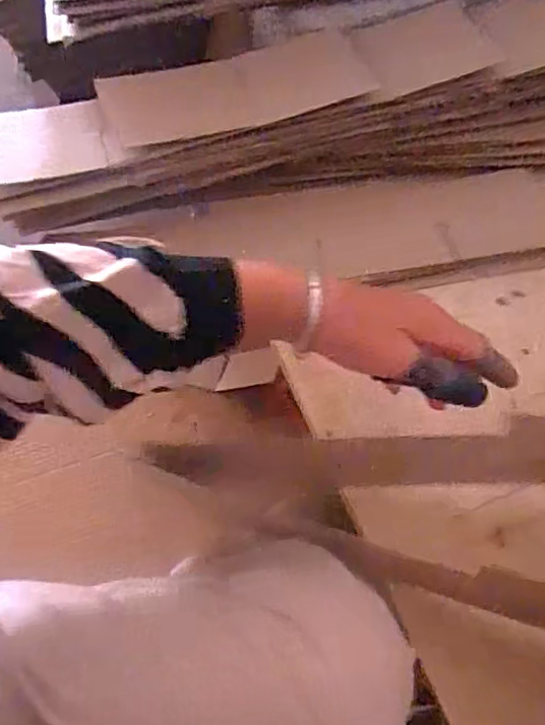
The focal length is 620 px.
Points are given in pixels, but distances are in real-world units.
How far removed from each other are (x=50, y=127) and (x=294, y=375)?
12.73 inches

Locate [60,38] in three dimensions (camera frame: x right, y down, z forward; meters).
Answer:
(-0.208, -0.319, 0.616)

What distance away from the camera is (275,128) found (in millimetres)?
568

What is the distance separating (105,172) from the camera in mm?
549

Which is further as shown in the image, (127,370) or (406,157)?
(406,157)

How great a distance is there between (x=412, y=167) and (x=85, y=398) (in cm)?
45.0

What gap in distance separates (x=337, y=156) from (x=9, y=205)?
1.017 ft

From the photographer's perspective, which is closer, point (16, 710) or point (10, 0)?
point (16, 710)

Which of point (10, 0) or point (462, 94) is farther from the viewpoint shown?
point (10, 0)

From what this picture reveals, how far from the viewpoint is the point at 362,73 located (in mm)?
639

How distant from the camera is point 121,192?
1.881 feet

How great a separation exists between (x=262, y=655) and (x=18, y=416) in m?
0.196

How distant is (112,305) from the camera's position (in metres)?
0.342

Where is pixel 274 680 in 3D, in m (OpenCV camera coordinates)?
(0.001, 0.157, 0.304)

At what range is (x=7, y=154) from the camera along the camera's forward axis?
0.551 m

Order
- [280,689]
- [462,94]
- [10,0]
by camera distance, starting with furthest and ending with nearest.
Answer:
1. [10,0]
2. [462,94]
3. [280,689]

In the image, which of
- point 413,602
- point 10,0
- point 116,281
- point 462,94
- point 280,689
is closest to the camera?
point 280,689

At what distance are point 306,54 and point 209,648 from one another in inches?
21.27

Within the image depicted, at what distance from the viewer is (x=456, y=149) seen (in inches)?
25.66

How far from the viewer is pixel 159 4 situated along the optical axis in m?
0.600

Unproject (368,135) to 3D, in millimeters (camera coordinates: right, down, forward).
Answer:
(94, -221, 604)

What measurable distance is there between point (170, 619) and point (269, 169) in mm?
427

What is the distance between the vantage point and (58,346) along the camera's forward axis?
13.41 inches
